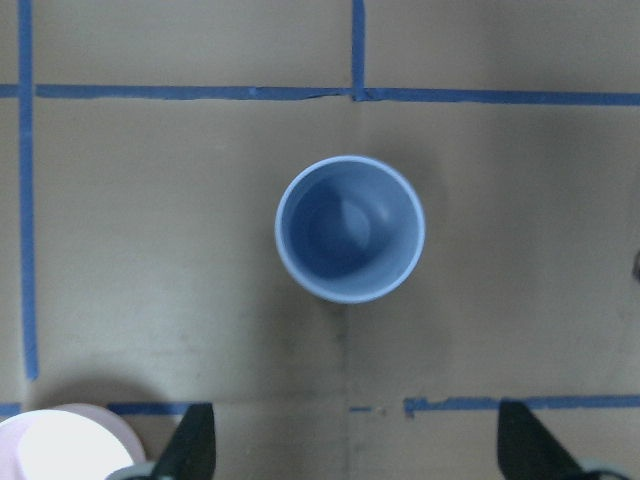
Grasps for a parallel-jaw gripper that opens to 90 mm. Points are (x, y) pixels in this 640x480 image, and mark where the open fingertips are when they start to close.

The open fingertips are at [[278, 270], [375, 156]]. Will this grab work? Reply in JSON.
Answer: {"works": true}

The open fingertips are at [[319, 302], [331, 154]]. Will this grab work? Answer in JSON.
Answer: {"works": true}

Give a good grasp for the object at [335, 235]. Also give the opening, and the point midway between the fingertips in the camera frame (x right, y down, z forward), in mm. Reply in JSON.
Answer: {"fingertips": [[337, 168], [337, 289]], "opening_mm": 90, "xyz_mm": [10, -7, 344]}

